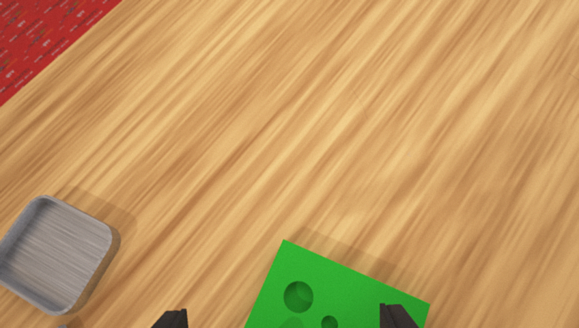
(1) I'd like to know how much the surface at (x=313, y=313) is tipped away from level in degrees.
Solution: 0°.
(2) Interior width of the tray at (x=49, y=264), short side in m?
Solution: 0.053m.
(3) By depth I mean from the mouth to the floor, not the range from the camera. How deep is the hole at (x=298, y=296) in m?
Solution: 0.006m.
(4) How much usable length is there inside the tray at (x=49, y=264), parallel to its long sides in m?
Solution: 0.065m.
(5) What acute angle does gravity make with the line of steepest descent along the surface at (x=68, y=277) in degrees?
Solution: 90°.
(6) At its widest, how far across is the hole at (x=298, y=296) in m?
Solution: 0.017m.
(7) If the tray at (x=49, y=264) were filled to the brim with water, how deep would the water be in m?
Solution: 0.008m.
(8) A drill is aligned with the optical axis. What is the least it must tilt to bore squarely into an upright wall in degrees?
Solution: 68°.
